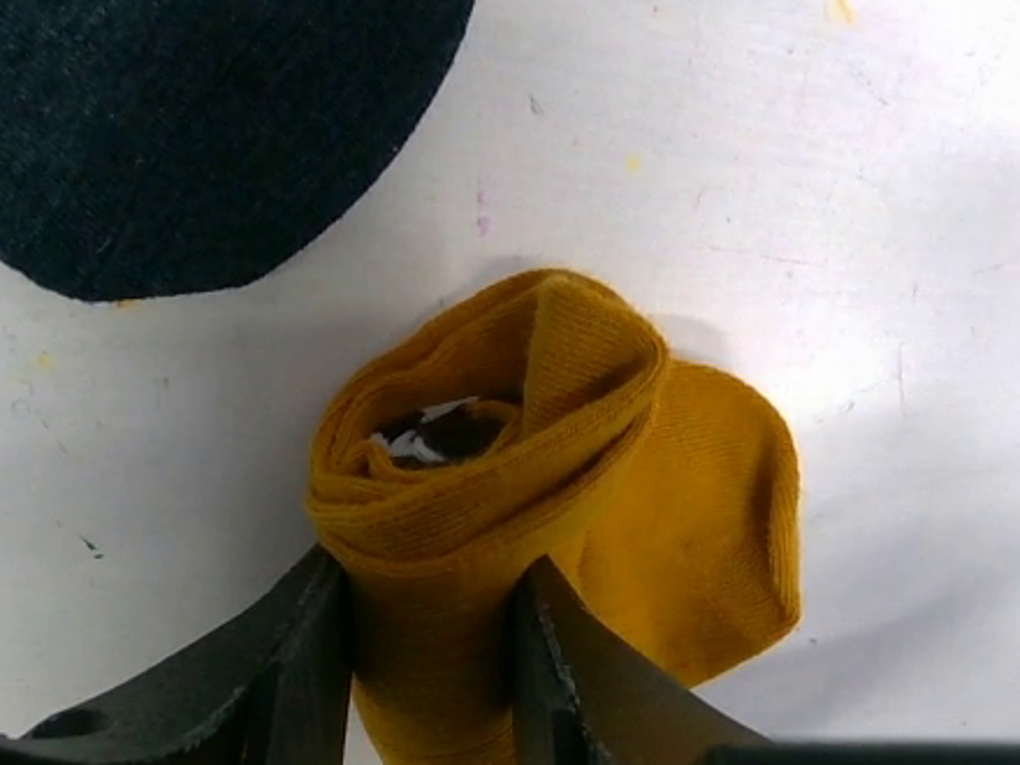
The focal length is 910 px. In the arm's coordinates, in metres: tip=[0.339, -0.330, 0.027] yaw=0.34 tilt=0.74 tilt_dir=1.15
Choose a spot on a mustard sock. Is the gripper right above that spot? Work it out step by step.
Mustard sock: pixel (538, 355)
Spot straight below the gripper: (435, 561)
Error right in the image ≈ 0.007 m
Error up in the image ≈ 0.038 m
Image right, in the arm's axes = (cos(yaw), sin(yaw)) = (cos(0.34), sin(0.34)) = (0.943, 0.333)
Image up, in the arm's axes = (-sin(yaw), cos(yaw)) = (-0.333, 0.943)
Move = error right · image right + error up · image up = 0.007 · (0.943, 0.333) + 0.038 · (-0.333, 0.943) = (-0.006, 0.038) m
Target = tip + move = (0.339, -0.330) + (-0.006, 0.038) = (0.333, -0.292) m
Length of the move = √((-0.006)² + 0.038²) = 0.038 m
Lined up (within 0.02 m)? 0.038 ≥ 0.02, so no
